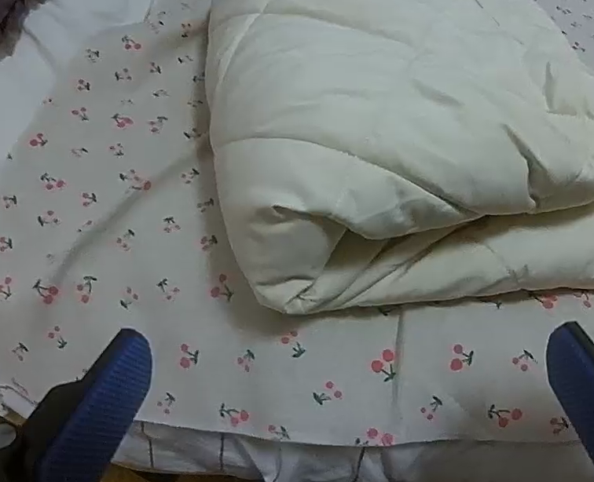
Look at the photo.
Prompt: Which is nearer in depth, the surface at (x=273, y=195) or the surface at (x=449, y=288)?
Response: surface at (x=273, y=195)

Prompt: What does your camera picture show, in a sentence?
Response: It shows a folded, cream-coloured padded item resting on a cherry-patterned sheet, with my blue gripper fingers on either side of the view.

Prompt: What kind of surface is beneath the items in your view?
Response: It is a pale fabric sheet with a cherry print.

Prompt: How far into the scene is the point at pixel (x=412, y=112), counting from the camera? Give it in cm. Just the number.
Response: 20.1

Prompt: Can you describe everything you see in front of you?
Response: A thick, cream-coloured padded item lies folded on a pale sheet printed with small red cherries and green leaves. My two blue gripper fingers show at the lower left and right. White fabric is visible at the upper left, and more fabric with thin dark lines shows below the edge of the sheet.

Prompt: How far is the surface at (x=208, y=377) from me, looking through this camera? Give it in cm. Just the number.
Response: 24.7

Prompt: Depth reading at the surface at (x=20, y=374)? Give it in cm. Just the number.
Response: 26.5

